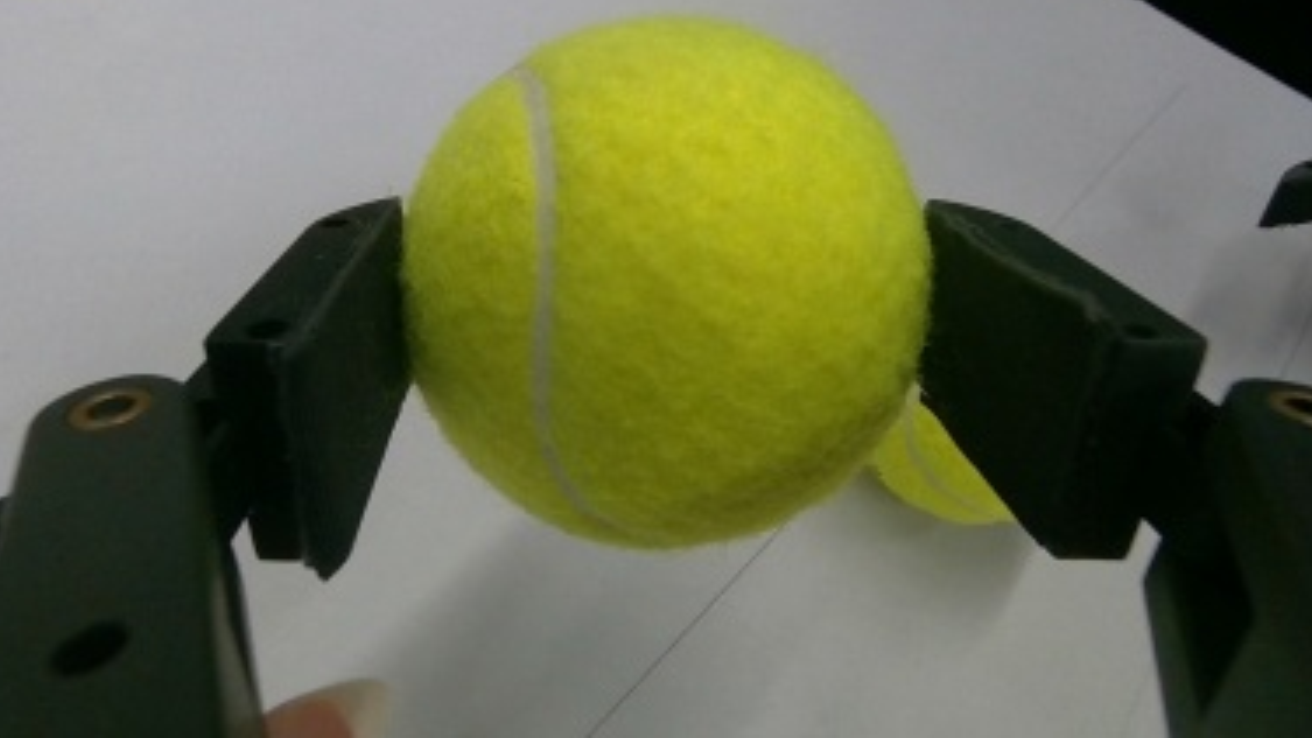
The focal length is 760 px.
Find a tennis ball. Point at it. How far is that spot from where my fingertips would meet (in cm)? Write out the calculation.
Where the fingertips would meet: at (645, 285), depth ≈ 10.8 cm
Tennis ball: at (666, 267), depth ≈ 8.0 cm
Forward = object depth - fingertip depth = 8.0 - 10.8 = -2.8 cm
Right of the fingertips ≈ 0.1 cm
Down from the fingertips ≈ -0.1 cm
Distance = √(forward² + right² + down²) = √((-2.8)² + 0.1² + (-0.1)²) = 2.8 cm
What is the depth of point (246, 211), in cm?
22.0
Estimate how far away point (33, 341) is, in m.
0.18
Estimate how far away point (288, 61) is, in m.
0.26
